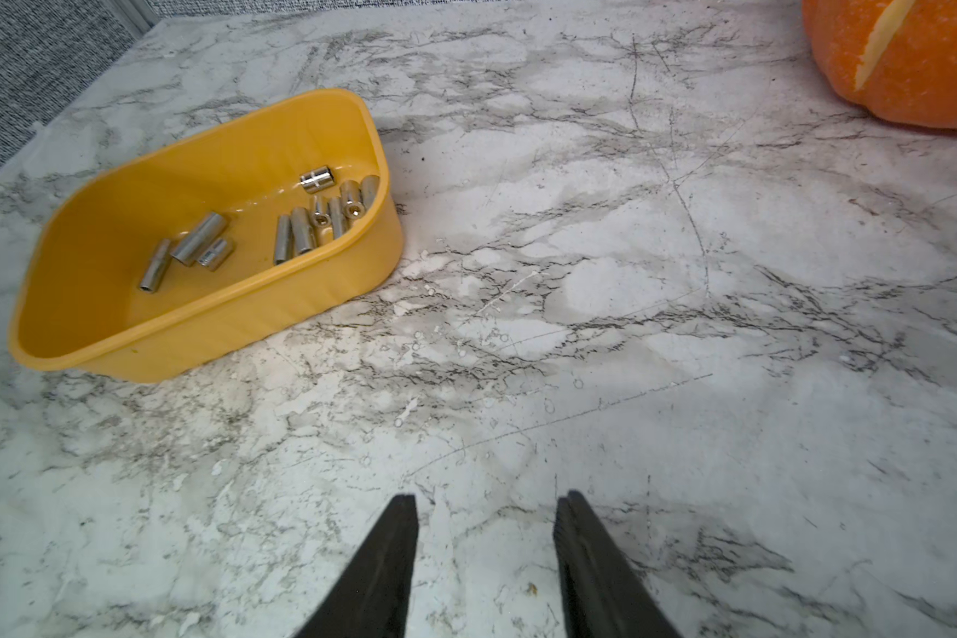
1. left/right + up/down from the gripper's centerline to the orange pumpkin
251 mm right, 115 mm up
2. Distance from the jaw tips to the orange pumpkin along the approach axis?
~191 mm
